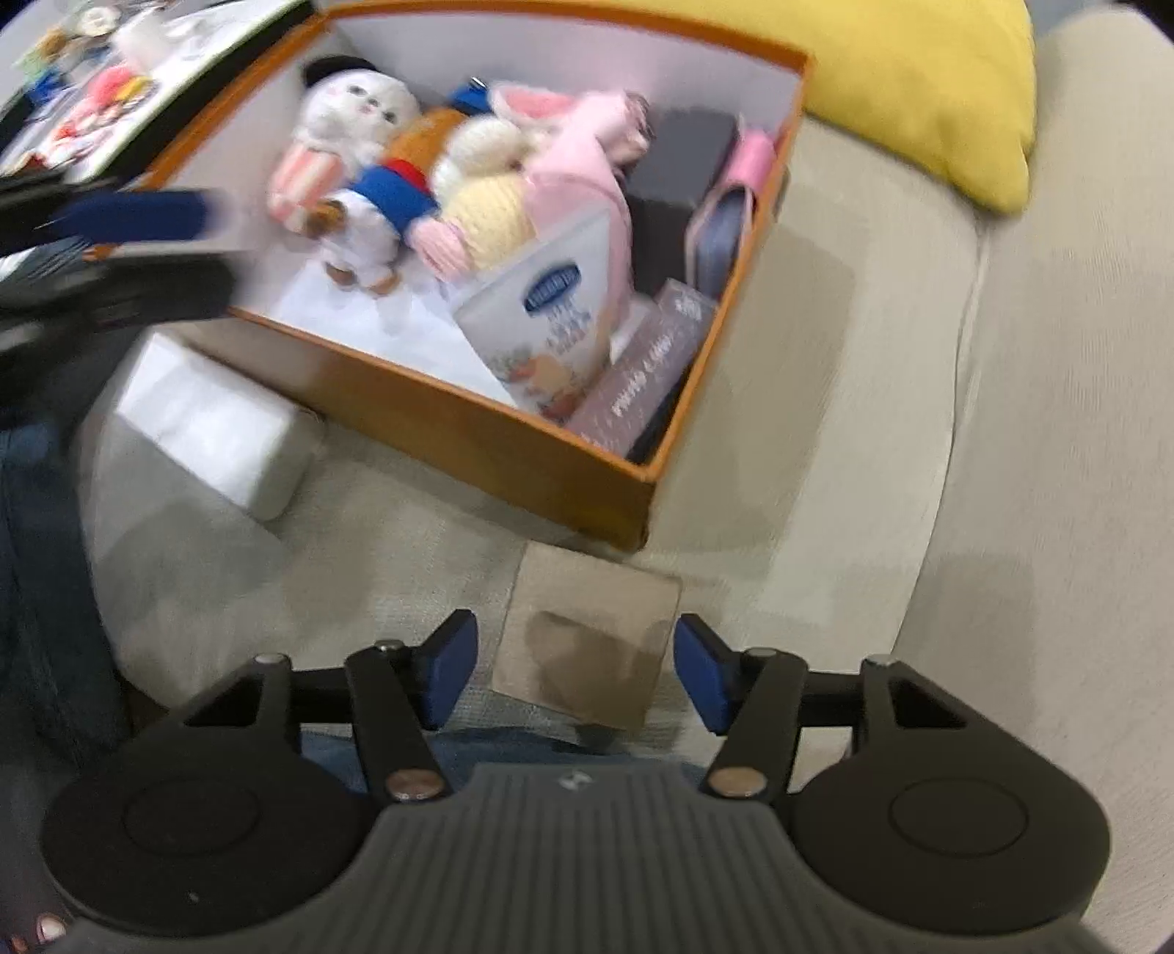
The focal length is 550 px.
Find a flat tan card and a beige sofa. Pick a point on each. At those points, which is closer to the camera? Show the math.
Flat tan card: pixel (588, 639), depth ≈ 18.4 cm
Beige sofa: pixel (844, 456), depth ≈ 25.5 cm
Comparison: 18.4 < 25.5
Closer: flat tan card
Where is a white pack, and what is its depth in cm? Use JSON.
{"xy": [213, 426], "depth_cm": 23.3}
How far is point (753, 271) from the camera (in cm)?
28.2
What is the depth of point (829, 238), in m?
0.287
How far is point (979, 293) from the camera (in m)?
0.286
